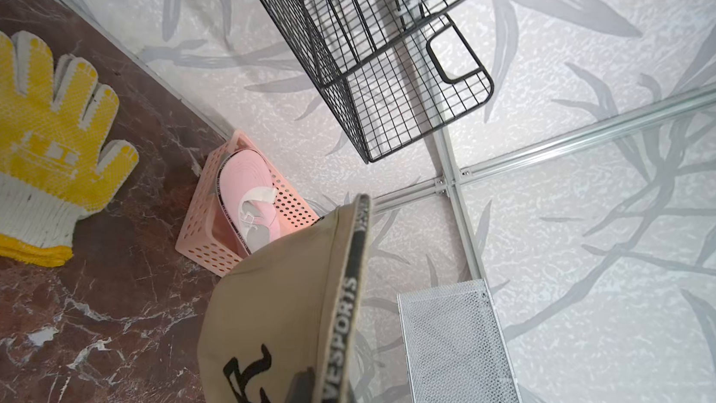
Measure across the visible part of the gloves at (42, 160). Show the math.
True size ≈ 21.5 cm
Edges: (28, 263), (56, 68)
Size in the image = √((56 − 28)² + (263 − 68)²) = 197 px
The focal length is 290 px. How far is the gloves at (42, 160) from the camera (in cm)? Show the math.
Depth = focal length × true size / size in the image = 290 × 21.5 / 197 = 31.6 cm
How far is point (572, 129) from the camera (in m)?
0.667
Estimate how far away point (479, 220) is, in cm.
72.8
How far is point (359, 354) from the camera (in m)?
0.751
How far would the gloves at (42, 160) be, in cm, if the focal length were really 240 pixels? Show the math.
Depth = focal length × true size / size in the image = 240 × 21.5 / 197 = 26.2 cm
